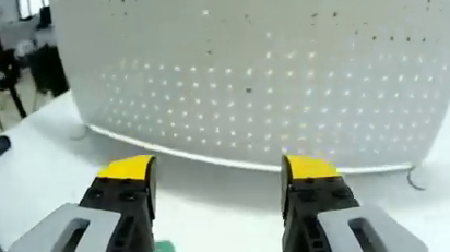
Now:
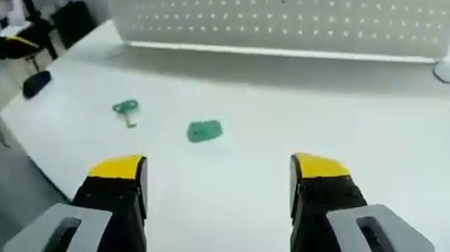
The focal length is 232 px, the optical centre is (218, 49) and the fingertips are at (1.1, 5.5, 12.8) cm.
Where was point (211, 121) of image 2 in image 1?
[163, 241]
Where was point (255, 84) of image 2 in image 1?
[209, 201]
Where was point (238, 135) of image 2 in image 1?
out of view
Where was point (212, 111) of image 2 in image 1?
[166, 226]
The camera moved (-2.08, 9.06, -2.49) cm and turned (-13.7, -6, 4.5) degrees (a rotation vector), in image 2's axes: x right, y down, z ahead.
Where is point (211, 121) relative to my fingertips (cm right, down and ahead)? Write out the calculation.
Match in image 1: (163, 241)
Lens distortion: too large to triangulate
Depth ≈ 29.2 cm
Right of the camera ≈ -0.9 cm
Down from the camera ≈ 9.4 cm
Offset = (right, down, depth) − fingertips = (-0.9, 9.4, 29.2) − (1.1, 5.5, 12.8) = (-2.0, 3.9, 16.4) cm
Would the fingertips close on that exact spot? no
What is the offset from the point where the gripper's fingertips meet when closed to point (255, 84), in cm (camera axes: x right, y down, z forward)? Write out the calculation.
Match in image 1: (209, 201)
Lens distortion: too large to triangulate
Depth ≈ 35.2 cm
Right of the camera = (x − centre x) × depth ÷ focal length = (255 − 218) × 35.2 ÷ 232 = 5.6 cm
Down from the camera = (y − centre y) × depth ÷ focal length = (84 − 49) × 35.2 ÷ 232 = 5.3 cm
Offset = (right, down, depth) − fingertips = (5.6, 5.3, 35.2) − (1.1, 5.5, 12.8) = (4.5, -0.2, 22.4) cm
Would the fingertips close on that exact spot? no
